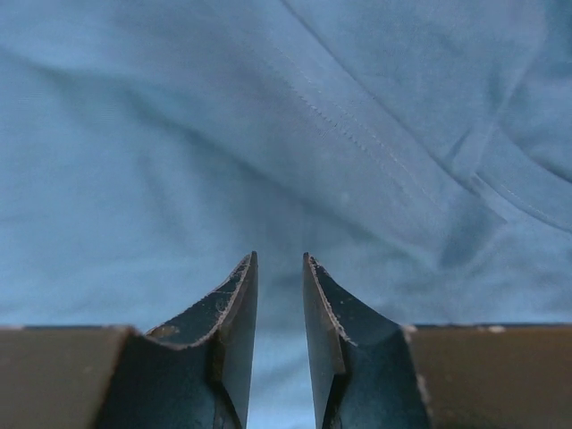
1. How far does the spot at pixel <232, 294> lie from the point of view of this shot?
100 mm
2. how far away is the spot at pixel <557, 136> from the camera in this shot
146 mm
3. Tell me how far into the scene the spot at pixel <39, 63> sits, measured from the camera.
140 mm
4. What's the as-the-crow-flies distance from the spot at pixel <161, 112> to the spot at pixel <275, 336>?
117 mm
